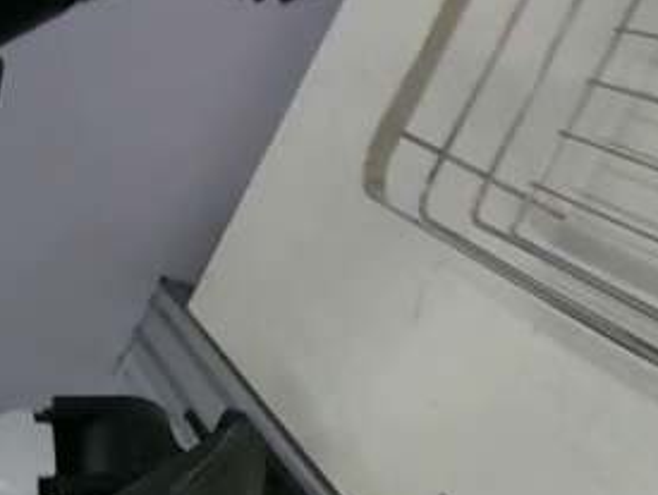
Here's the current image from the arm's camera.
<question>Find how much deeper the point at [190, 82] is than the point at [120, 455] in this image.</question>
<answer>26.6 cm</answer>
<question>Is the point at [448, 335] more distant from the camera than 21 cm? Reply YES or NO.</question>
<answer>YES</answer>
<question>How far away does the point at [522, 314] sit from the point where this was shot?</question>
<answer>48.4 cm</answer>
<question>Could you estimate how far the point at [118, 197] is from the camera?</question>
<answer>77.8 cm</answer>
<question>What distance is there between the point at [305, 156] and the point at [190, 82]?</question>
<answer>11.7 cm</answer>
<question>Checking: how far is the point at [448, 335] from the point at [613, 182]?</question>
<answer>12.8 cm</answer>
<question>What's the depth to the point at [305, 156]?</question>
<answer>72.2 cm</answer>
